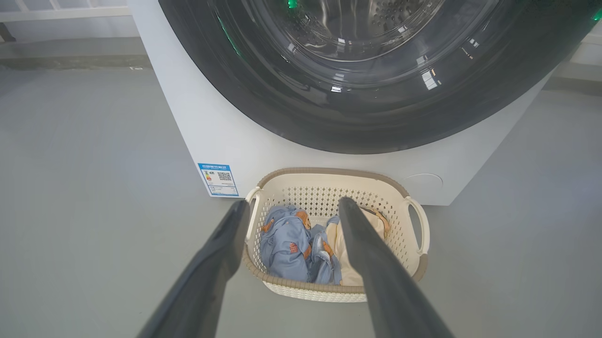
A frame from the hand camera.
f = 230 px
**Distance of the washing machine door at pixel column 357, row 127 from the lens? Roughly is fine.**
35 centimetres

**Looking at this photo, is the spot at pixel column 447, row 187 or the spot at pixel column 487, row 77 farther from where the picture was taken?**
The spot at pixel column 447, row 187

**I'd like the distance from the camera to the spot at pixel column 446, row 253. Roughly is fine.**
48 centimetres

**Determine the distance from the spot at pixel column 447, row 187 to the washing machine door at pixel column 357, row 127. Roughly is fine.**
29 centimetres

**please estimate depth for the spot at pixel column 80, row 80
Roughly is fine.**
95 centimetres

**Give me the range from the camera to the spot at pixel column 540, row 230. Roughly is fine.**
52 centimetres

